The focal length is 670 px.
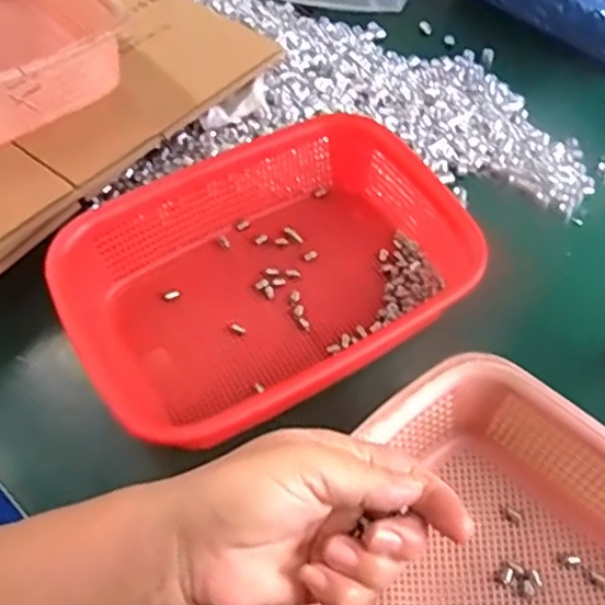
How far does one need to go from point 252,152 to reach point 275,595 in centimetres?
35.3

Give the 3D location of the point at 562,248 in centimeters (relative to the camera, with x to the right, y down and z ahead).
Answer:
(23.1, -4.8, 57.9)

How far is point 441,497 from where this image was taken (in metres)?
0.309

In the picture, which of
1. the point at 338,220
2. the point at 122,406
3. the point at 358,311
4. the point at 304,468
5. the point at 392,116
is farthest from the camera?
the point at 392,116

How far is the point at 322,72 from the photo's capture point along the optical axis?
2.301 ft

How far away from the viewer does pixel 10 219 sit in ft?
1.794

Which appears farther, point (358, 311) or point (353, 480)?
point (358, 311)

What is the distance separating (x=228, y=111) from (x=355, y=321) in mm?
260

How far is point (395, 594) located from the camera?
416 millimetres

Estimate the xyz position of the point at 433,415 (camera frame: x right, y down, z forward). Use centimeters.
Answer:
(8.5, 7.3, 42.9)

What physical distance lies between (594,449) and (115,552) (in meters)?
0.273

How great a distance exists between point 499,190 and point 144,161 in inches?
13.12

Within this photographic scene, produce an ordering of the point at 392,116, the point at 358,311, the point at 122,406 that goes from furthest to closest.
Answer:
the point at 392,116
the point at 358,311
the point at 122,406

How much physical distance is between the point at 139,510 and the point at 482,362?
22.6cm

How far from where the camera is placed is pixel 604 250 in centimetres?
57.2

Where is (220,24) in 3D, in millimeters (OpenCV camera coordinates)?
(-82, -283, 697)

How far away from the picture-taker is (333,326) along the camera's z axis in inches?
20.72

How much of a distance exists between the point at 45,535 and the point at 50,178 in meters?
0.341

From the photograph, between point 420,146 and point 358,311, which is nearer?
point 358,311

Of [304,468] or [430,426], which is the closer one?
[304,468]

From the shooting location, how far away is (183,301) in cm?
54.6

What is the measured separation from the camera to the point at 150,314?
0.546 metres

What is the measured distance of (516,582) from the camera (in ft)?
1.354
